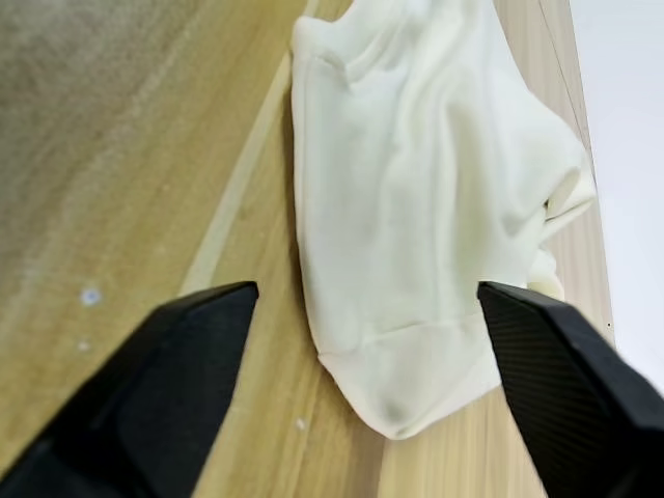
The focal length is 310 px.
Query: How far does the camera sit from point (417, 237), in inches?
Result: 6.5
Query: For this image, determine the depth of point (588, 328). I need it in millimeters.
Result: 63
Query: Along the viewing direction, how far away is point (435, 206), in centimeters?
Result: 17.4
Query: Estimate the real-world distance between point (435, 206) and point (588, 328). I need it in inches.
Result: 4.7
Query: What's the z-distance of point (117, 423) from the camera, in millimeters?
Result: 47
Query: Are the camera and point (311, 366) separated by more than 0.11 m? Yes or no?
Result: Yes
